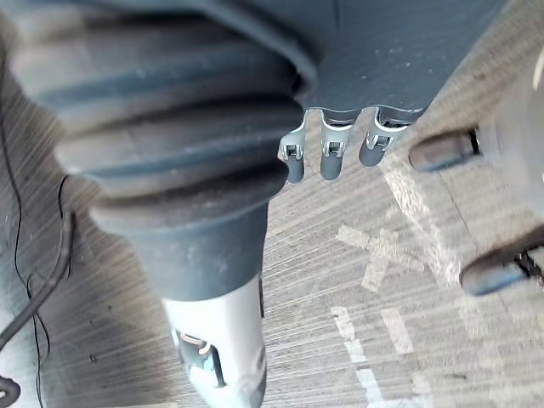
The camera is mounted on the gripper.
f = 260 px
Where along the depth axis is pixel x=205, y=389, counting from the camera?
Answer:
0.065 m.
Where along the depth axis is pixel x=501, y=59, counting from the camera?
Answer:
0.470 m.
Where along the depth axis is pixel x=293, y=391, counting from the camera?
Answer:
0.839 m.
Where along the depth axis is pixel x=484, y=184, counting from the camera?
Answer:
0.528 m.
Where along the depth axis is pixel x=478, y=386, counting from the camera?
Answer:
0.621 m.
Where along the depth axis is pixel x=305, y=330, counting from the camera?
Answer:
0.766 m.
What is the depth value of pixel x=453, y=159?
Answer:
0.517 m.
